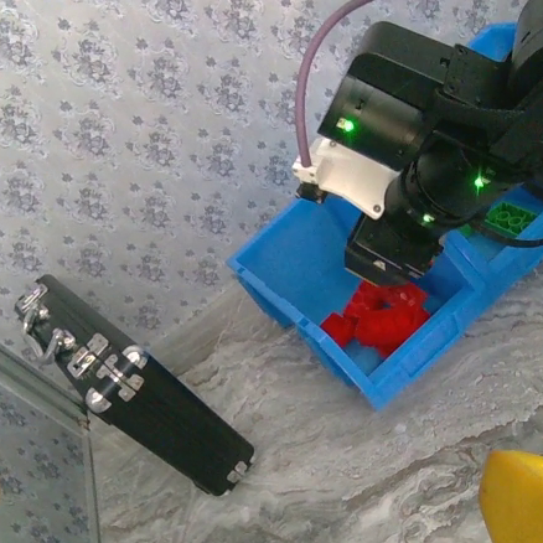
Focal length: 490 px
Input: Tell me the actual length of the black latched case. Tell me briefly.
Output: Probably 326 mm.
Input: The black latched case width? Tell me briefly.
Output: 63 mm or so.
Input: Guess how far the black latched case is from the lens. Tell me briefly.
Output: The camera is 394 mm from the black latched case.
